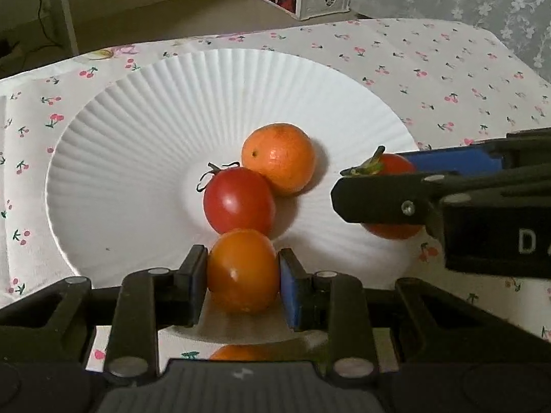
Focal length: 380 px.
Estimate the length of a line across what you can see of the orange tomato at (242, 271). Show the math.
Real size ≈ 3.2 cm
Edge pixels: (242, 230), (242, 314)
Apparent size = 314 - 230 = 84 px
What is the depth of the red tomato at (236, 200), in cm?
19.5
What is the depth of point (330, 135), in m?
0.244
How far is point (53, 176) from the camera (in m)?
0.189
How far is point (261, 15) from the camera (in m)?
1.187
